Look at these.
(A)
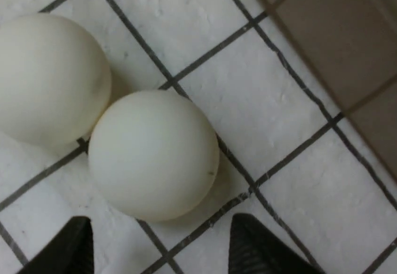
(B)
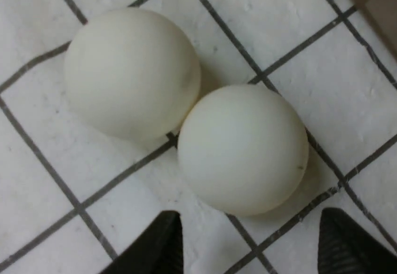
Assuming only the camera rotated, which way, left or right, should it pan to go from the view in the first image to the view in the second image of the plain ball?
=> left
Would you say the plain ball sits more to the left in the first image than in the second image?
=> yes
